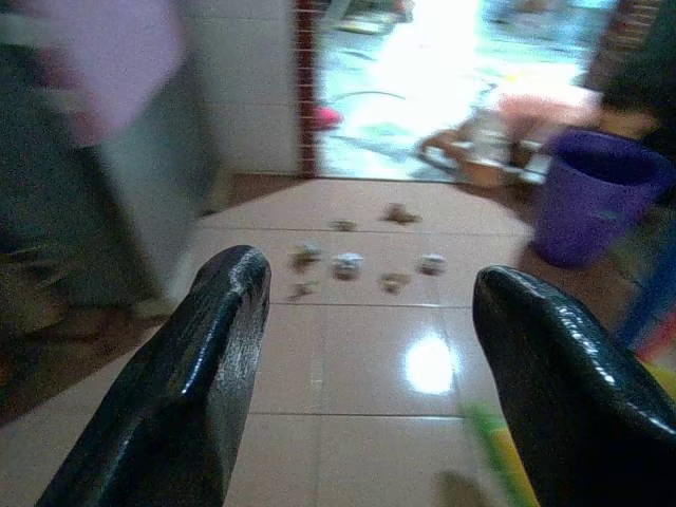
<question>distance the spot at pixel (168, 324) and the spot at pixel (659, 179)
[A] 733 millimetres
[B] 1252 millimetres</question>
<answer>B</answer>
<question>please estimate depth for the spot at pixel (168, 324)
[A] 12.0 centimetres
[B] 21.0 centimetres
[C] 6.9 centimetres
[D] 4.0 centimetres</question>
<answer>C</answer>
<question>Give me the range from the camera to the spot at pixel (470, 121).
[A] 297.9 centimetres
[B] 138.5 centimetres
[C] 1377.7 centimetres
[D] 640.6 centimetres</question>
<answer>B</answer>
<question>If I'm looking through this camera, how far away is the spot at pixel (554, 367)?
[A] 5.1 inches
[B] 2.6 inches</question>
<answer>B</answer>
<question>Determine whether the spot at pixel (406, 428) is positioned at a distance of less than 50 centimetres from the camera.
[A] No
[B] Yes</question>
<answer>A</answer>
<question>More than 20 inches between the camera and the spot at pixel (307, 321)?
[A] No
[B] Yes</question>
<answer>B</answer>
